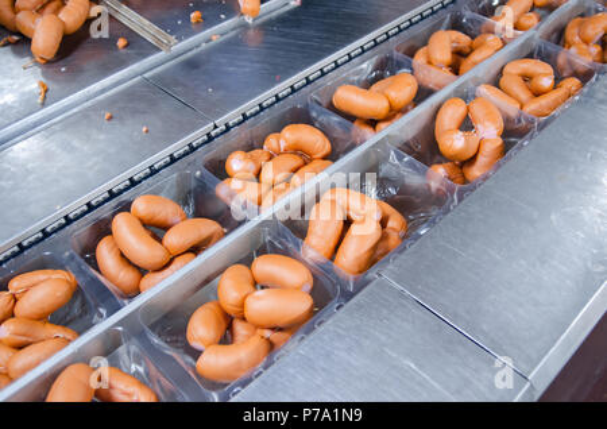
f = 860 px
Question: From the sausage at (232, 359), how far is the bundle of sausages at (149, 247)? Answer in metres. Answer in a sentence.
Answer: The real-world distance between the sausage at (232, 359) and the bundle of sausages at (149, 247) is approximately 0.191 m.

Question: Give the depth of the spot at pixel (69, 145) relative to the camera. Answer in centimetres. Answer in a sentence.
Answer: Relative to the camera, the spot at pixel (69, 145) sits at a depth of 128.1 cm.

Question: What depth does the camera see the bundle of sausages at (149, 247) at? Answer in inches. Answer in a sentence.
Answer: Seen from the camera, the bundle of sausages at (149, 247) lies at a depth of 41.0 in.

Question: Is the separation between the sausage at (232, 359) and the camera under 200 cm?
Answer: yep

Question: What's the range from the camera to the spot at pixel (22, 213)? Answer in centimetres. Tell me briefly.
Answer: The spot at pixel (22, 213) sits 116.1 cm from the camera.

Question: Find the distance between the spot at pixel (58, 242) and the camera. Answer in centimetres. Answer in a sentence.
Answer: Seen from the camera, the spot at pixel (58, 242) lies at a depth of 108.8 cm.

